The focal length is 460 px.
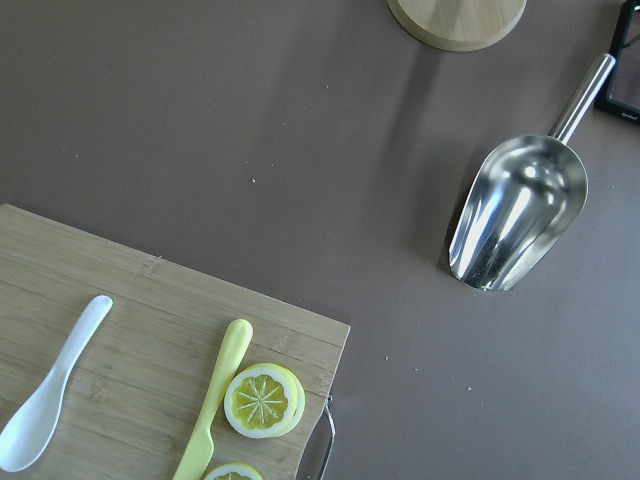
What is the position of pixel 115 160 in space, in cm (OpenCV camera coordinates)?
(-19.3, -7.3, 43.5)

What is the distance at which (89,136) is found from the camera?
17.19 inches

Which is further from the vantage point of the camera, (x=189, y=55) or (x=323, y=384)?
(x=189, y=55)

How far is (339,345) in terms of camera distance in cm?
40.6

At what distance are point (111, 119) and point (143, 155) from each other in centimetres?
4.7

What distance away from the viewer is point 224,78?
0.452 meters

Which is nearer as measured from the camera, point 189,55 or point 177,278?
point 177,278

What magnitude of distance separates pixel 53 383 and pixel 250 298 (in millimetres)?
174

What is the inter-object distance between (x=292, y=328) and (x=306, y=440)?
3.73 inches

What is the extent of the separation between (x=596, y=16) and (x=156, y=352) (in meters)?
0.551

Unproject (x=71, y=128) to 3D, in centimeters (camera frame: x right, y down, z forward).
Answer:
(-23.6, -10.4, 43.7)

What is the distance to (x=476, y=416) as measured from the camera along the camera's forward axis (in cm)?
42.0

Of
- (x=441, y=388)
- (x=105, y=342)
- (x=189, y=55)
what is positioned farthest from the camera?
(x=189, y=55)

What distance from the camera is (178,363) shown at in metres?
0.395

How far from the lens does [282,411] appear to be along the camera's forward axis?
1.256 feet

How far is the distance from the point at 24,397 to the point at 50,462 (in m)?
0.058

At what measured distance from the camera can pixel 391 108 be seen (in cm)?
45.6

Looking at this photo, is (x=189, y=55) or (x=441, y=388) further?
(x=189, y=55)

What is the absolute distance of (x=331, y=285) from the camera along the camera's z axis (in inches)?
16.89

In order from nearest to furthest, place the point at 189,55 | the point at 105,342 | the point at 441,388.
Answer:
1. the point at 105,342
2. the point at 441,388
3. the point at 189,55

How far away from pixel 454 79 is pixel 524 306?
0.767ft

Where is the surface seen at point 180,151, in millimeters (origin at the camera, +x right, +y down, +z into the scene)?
(-133, -83, 439)

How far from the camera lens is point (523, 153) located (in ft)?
1.398
